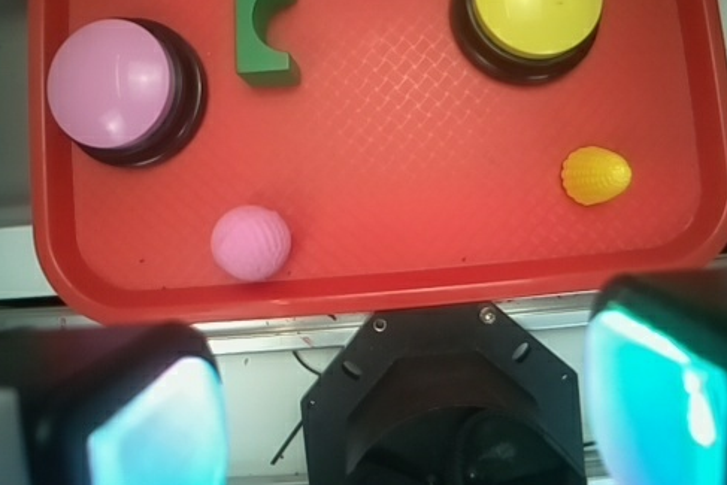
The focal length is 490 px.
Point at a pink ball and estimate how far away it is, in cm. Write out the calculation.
Position in the image: (251, 241)
Edges: (211, 243), (291, 243)
Apparent size = 291 - 211 = 80 px
Real size ~ 3.9 cm
Depth = focal length * real size / apparent size = 490 * 3.9 / 80 = 23.9 cm
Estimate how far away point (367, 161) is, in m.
0.279
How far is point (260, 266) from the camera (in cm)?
24.1
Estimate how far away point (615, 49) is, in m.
0.284
